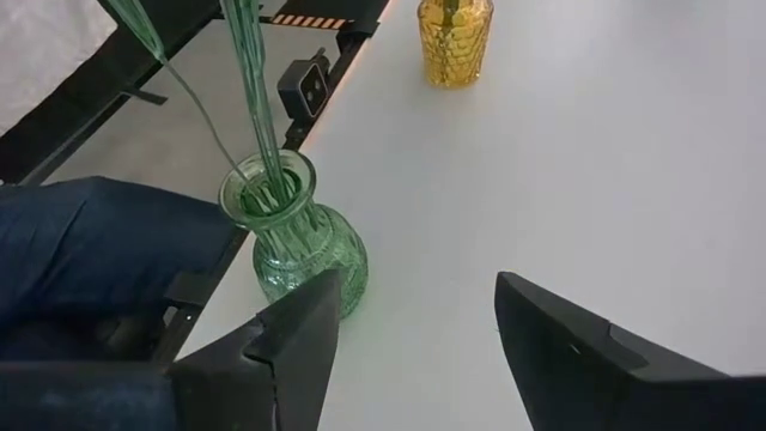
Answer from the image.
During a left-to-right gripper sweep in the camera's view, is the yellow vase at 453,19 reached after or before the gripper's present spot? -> after
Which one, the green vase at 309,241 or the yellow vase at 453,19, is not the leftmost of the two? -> the yellow vase
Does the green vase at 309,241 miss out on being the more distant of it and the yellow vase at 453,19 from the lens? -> yes
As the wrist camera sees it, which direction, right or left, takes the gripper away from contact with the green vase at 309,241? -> right
